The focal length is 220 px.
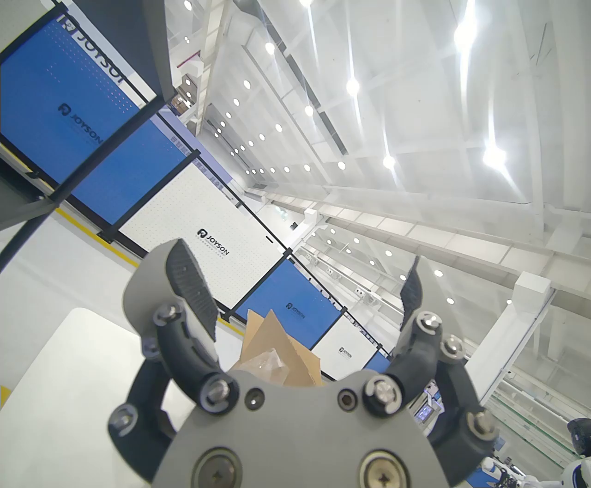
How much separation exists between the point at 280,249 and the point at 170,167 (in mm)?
1442

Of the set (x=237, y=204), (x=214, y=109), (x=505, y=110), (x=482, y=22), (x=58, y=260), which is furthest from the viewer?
(x=214, y=109)

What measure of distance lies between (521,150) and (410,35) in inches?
159.71

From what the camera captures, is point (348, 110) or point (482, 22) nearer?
point (482, 22)

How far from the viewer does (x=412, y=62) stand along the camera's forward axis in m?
5.549

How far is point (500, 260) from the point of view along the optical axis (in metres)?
6.746

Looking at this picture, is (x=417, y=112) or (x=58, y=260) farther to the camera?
(x=417, y=112)

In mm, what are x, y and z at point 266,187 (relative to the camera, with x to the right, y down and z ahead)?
(-2137, -3450, 13422)

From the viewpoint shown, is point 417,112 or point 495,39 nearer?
point 495,39

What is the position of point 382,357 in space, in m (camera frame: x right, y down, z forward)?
(1.554, 2.197, 4.214)

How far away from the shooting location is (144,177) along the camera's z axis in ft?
6.512

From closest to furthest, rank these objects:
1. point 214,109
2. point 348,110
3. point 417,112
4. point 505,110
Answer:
point 505,110
point 417,112
point 348,110
point 214,109

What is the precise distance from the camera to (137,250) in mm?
2122

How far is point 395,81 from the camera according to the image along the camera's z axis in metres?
6.234

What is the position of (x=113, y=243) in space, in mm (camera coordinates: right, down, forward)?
(-1765, -6, 1992)

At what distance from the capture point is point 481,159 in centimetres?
614.8

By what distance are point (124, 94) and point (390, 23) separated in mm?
7523

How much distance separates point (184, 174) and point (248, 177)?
11.664 m

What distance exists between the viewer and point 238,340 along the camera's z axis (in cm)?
244.9

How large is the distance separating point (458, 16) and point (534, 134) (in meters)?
3.248

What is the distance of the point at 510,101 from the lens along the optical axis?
4.685 m

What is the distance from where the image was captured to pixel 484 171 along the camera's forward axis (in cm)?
633.6

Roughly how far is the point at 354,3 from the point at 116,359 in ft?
27.432
